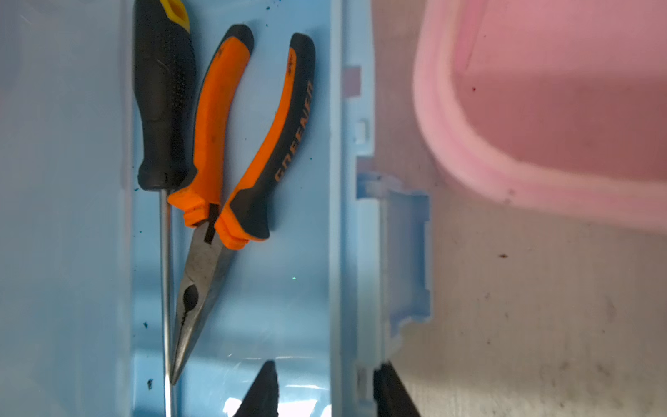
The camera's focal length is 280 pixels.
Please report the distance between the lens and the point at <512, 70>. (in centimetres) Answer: Approx. 12.1 centimeters.
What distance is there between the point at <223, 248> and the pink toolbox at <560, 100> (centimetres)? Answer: Approx. 15.6 centimeters.
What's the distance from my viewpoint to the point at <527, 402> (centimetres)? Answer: Approx. 11.3 centimeters.
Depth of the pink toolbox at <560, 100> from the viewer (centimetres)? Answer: Approx. 11.7 centimeters.
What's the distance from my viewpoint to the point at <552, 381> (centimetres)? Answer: Approx. 11.2 centimeters.
